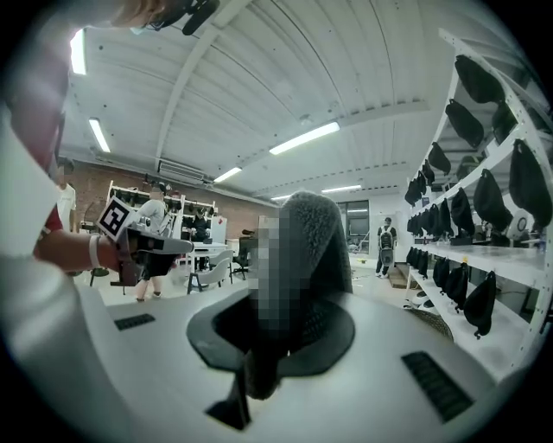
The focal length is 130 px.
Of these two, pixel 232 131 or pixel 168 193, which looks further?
pixel 168 193

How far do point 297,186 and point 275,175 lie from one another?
92.0 centimetres

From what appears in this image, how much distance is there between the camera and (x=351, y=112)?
147.3 centimetres

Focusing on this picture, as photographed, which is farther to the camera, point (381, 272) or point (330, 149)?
point (381, 272)

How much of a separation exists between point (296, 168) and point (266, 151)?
111.9 cm

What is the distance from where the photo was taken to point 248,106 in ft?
5.155

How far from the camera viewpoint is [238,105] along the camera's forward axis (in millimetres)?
1544

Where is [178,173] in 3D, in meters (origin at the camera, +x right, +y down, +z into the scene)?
(-2.788, -1.228, 3.128)

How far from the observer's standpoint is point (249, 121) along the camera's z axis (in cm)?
186.7

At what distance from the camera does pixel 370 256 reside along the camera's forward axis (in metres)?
3.927

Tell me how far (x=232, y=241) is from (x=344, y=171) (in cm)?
434.3

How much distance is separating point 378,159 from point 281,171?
2.572m

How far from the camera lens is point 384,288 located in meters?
2.068

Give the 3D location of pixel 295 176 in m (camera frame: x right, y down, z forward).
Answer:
(0.596, -1.258, 3.941)

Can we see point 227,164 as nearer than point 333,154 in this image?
No

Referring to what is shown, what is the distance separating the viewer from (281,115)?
1.730 m

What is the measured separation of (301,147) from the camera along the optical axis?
98.63 inches

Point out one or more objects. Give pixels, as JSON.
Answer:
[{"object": "cloth", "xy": [321, 238]}]
